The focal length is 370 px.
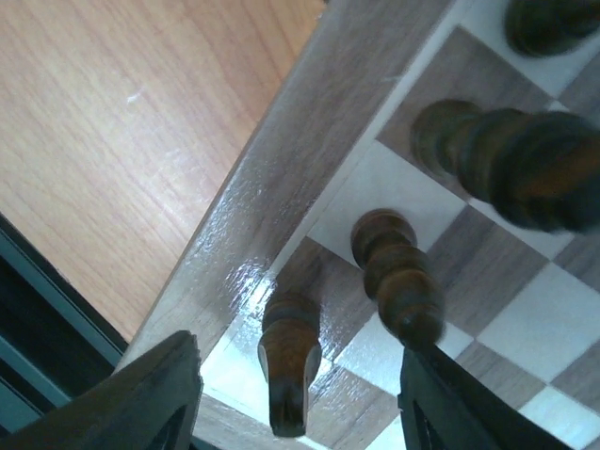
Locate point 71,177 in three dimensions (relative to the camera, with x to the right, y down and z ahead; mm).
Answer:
(-76, -16, 121)

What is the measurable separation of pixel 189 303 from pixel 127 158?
0.168 ft

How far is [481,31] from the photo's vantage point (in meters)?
0.08

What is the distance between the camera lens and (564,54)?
7.7 cm

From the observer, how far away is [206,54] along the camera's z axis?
0.352ft

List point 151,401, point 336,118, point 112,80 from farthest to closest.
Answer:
1. point 112,80
2. point 336,118
3. point 151,401

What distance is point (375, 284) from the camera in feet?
0.24

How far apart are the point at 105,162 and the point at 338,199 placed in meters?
0.08

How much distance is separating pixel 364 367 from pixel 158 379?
0.07 m

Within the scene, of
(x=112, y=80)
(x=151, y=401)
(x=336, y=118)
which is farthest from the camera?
(x=112, y=80)

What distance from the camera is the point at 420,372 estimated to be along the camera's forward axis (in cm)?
7.9

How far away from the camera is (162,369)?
0.07m

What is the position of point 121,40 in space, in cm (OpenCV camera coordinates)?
(-5.2, -5.4, 10.7)

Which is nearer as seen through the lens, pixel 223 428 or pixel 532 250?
pixel 532 250

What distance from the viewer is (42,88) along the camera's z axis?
4.39 inches

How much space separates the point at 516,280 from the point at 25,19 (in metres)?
0.16

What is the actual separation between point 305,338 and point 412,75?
67 millimetres

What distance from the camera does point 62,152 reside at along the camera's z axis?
11.8 centimetres

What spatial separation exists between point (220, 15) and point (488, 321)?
0.383ft

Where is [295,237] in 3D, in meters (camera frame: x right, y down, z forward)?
(-0.001, 0.003, 0.100)

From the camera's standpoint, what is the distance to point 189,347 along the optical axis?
8.7 centimetres

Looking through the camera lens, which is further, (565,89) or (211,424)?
(211,424)

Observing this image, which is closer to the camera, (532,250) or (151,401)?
(151,401)
